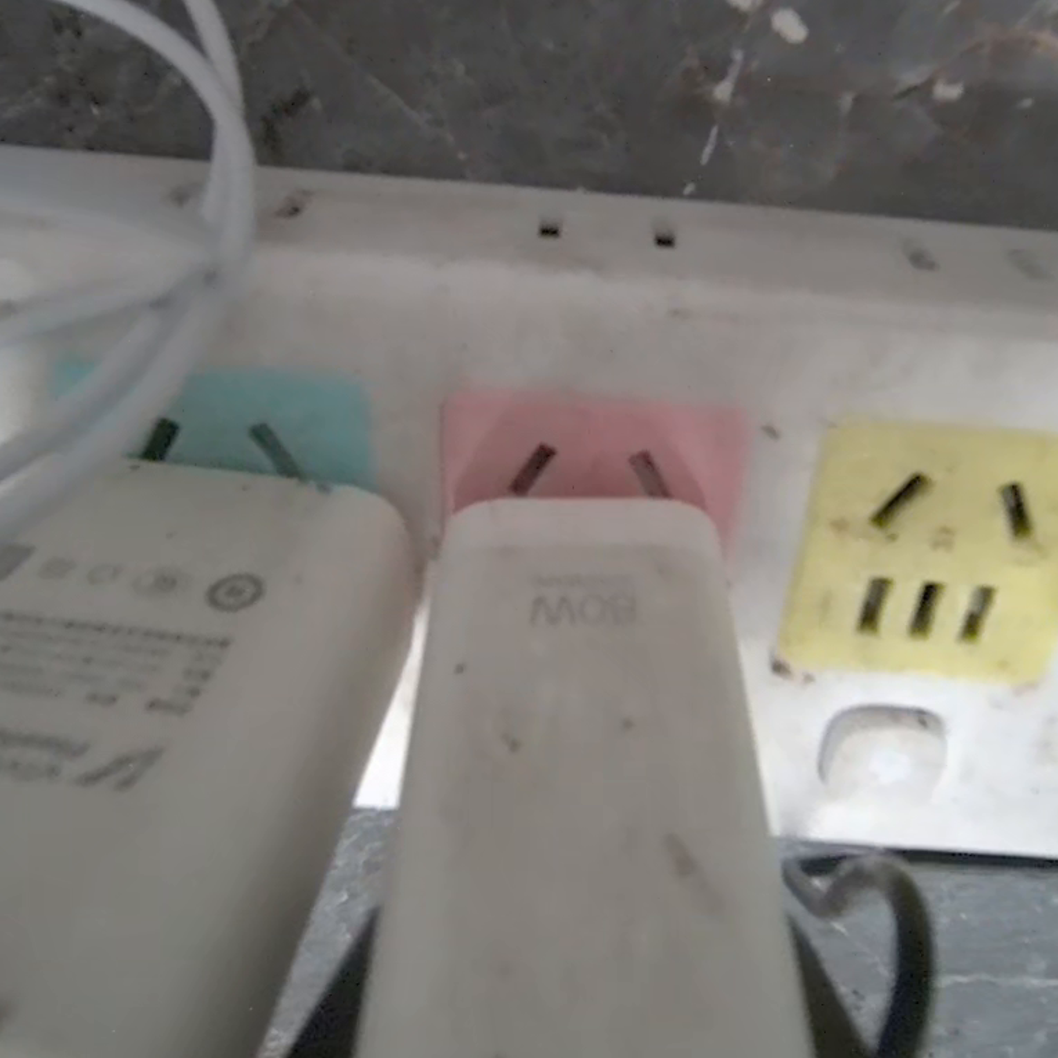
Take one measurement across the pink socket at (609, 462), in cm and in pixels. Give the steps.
Real span ≈ 3.3 cm
Edges: (441, 446), (744, 475)
Span in the image = sqrt((744 - 441)^2 + (475 - 446)^2) = 304 px
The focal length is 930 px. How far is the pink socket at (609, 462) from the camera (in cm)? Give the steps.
Distance = focal length * real span / span in the image = 930 * 3.3 / 304 = 10.1 cm
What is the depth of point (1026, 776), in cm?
12.0
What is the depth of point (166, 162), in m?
0.12
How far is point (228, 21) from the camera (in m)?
0.11
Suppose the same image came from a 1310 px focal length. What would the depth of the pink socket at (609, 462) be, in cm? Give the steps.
Distance = focal length * real span / span in the image = 1310 * 3.3 / 304 = 14.2 cm
